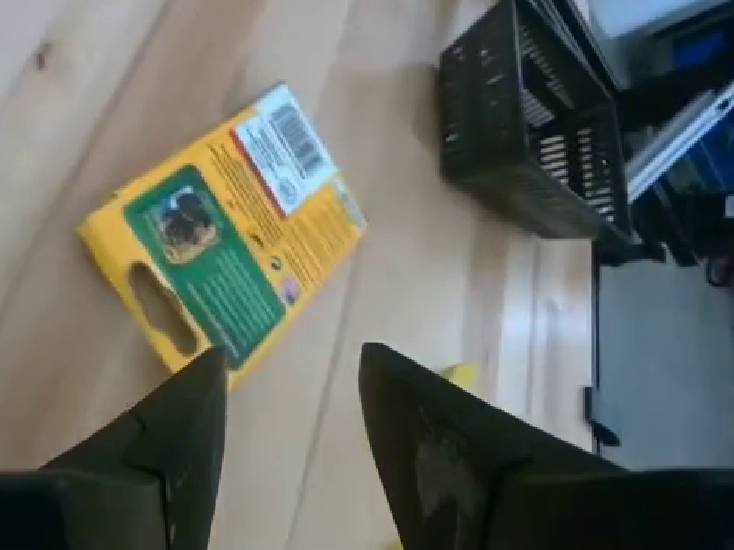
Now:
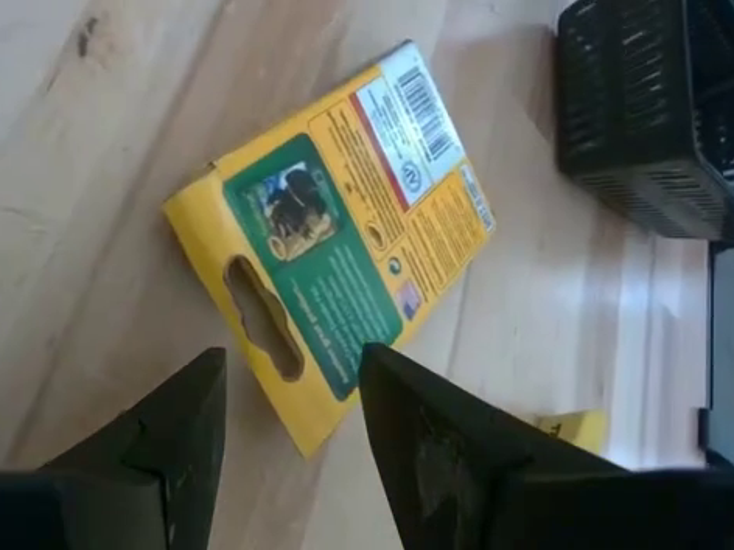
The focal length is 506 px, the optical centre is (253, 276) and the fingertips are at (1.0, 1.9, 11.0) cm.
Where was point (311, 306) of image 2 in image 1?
[204, 298]
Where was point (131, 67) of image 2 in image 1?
[73, 86]
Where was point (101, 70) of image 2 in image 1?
[54, 81]
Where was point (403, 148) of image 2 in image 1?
[279, 169]
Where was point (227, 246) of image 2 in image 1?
[129, 255]
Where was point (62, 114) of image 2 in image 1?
[20, 116]
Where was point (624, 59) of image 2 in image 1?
[483, 90]
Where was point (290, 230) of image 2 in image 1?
[181, 240]
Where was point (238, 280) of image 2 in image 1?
[141, 281]
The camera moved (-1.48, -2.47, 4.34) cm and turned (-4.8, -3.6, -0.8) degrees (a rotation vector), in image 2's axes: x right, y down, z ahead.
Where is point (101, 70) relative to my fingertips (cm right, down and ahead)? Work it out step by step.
Same point in image 1: (54, 81)
Lens distortion: small, but there's too little parallax to triangulate reliably
Depth ~ 10.7 cm
Right of the camera = (x - centre x) * depth / focal length = (101 - 253) * 10.7 / 506 = -3.2 cm
Down from the camera = (y - centre y) * depth / focal length = (70 - 276) * 10.7 / 506 = -4.4 cm
Offset = (right, down, depth) - fingertips = (-3.2, -4.4, 10.7) - (1.0, 1.9, 11.0) = (-4.2, -6.3, -0.3) cm
Would closing now pinch that exact spot? no
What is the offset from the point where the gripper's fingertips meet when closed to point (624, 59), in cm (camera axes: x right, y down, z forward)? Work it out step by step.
Same point in image 1: (483, 90)
Lens distortion: small
Without the rotation = (483, 90) rotated by (4.8, 3.6, 0.8) degrees = (535, 37)
Disparity in x = 535 - 624 = -89 px
Pixels from centre = 535 - 253 = 282 px
Depth = (focal length * move right - pixels from centre * move ahead) / disparity = (506 * (-1.48) - 282 * 4.34) / (-89) = (-748.88 - 1223.88) / (-89) = -1972.76 / (-89) = 22.2 cm
Right of the camera ~ 16.6 cm
Down from the camera ~ -9.6 cm
Offset = (right, down, depth) - fingertips = (16.6, -9.6, 22.2) - (1.0, 1.9, 11.0) = (15.6, -11.5, 11.2) cm
Would closing now pinch that exact spot? no
